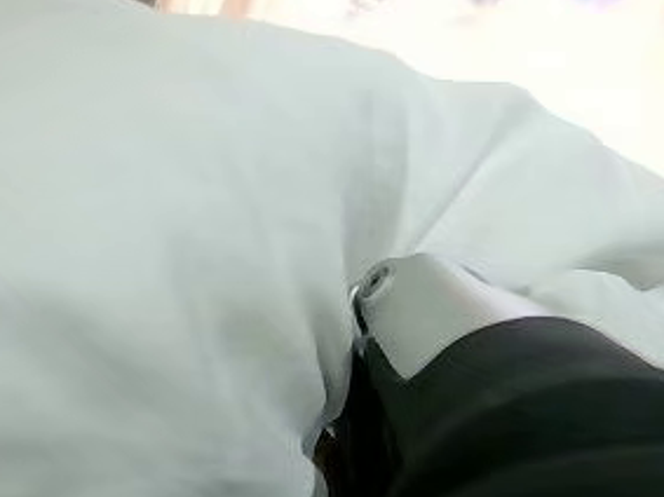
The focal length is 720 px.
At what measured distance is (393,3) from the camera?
255.2 centimetres

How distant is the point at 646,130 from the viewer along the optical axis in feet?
8.358

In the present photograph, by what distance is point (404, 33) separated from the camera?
2.583 metres

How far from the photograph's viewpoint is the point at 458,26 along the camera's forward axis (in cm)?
254.3

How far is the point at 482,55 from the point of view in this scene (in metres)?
2.558
